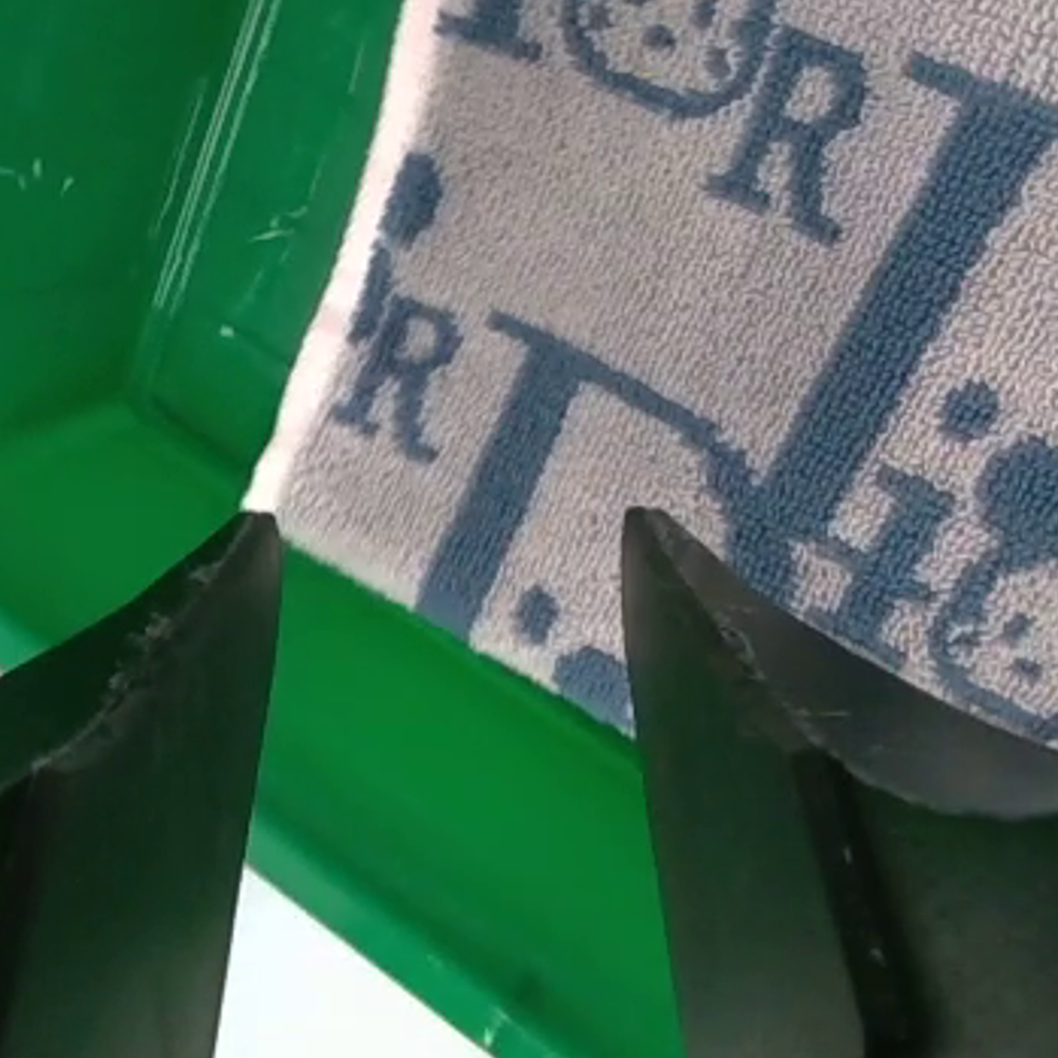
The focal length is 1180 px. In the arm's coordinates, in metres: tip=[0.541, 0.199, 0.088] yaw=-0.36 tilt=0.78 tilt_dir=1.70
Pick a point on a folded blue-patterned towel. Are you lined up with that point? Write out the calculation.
Folded blue-patterned towel: at (847, 234)
Spot straight below the gripper: (553, 451)
Gap right in the image ~ 0.042 m
Gap up in the image ~ 0.035 m
Image right, in the arm's axes = (cos(yaw), sin(yaw)) = (cos(-0.36), sin(-0.36)) = (0.936, -0.352)
Image up, in the arm's axes = (-sin(yaw), cos(yaw)) = (0.352, 0.936)
Move = gap right * image right + gap up * image up = 0.042 * (0.936, -0.352) + 0.035 * (0.352, 0.936) = (0.052, 0.018) m
Target = tip + move = (0.541, 0.199) + (0.052, 0.018) = (0.593, 0.217) m
Distance to move = sqrt(0.052**2 + 0.018**2) = 0.055 m
Lined up (within 0.02 m)? 0.055 >= 0.02, so no
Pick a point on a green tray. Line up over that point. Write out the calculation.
Green tray: at (59, 174)
Spot straight below the gripper: (553, 451)
Gap right in the image ~ -0.087 m
Gap up in the image ~ 0.043 m
Image right, in the arm's axes = (cos(yaw), sin(yaw)) = (cos(-0.36), sin(-0.36)) = (0.936, -0.352)
Image up, in the arm's axes = (-sin(yaw), cos(yaw)) = (0.352, 0.936)
Move = gap right * image right + gap up * image up = -0.087 * (0.936, -0.352) + 0.043 * (0.352, 0.936) = (-0.066, 0.071) m
Target = tip + move = (0.541, 0.199) + (-0.066, 0.071) = (0.475, 0.270) m
Distance to move = sqrt((-0.066)**2 + 0.071**2) = 0.097 m
Lined up before the move (within 0.02 m)? 0.097 >= 0.02, so no
